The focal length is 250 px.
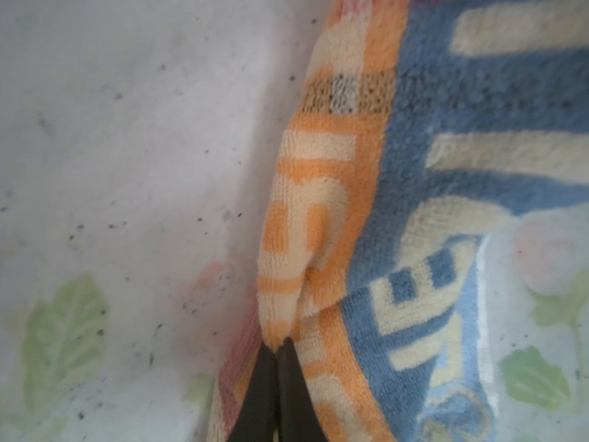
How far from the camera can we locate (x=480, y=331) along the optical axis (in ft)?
0.429

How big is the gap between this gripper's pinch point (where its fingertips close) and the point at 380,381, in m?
0.044

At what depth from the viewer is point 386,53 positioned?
0.229 feet

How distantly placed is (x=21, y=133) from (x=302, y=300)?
0.384 feet

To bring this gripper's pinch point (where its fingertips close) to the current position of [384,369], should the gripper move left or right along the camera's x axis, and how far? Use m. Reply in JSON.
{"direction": "right", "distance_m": 0.043}

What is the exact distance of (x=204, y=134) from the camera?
93 mm

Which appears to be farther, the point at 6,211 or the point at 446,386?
the point at 446,386

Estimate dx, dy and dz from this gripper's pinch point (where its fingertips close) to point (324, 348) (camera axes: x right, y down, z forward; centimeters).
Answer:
(1.9, -0.1, 0.5)

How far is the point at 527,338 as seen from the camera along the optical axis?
0.456 ft

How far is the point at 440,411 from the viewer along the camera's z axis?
127 mm

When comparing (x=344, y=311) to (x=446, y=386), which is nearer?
(x=344, y=311)

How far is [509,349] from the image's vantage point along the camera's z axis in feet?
0.450

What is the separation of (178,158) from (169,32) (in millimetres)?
43

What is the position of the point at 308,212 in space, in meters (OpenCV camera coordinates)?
(0.005, -0.003, 0.090)

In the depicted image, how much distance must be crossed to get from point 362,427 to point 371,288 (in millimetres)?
52

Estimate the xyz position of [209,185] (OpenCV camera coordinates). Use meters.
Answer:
(-0.034, -0.013, 0.096)

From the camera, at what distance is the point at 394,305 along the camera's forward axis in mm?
101

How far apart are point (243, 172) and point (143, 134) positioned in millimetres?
39

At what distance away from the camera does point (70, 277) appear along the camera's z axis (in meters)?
0.089

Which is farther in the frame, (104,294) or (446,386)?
(446,386)

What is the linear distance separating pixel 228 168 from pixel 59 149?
2.39 inches

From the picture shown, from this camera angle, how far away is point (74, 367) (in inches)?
3.66

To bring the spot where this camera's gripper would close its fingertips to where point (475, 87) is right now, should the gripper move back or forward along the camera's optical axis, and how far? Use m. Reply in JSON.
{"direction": "back", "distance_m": 0.034}

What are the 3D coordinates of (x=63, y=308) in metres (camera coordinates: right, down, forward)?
(-0.089, 0.031, 0.090)
